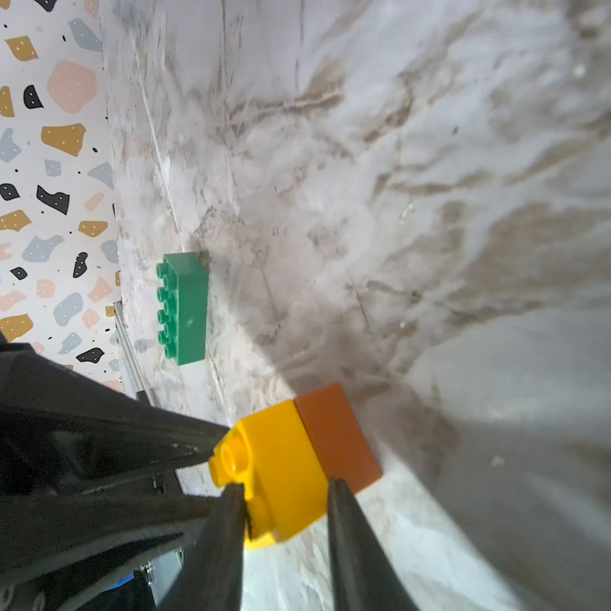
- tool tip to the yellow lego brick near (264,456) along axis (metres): 0.006
